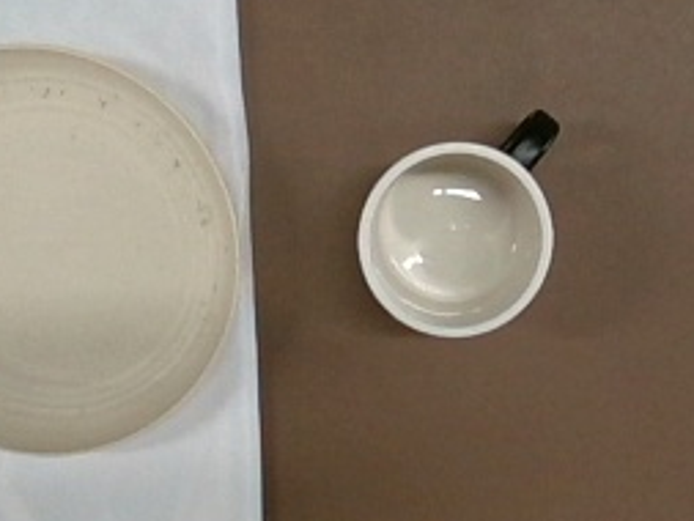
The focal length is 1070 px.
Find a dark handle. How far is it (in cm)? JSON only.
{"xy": [530, 138], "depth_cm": 57.2}
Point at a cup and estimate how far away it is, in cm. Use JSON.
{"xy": [459, 220], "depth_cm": 60.5}
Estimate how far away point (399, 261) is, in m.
0.607
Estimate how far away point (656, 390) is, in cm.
62.3
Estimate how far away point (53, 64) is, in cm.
58.2
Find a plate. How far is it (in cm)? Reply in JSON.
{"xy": [31, 220], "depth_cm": 60.0}
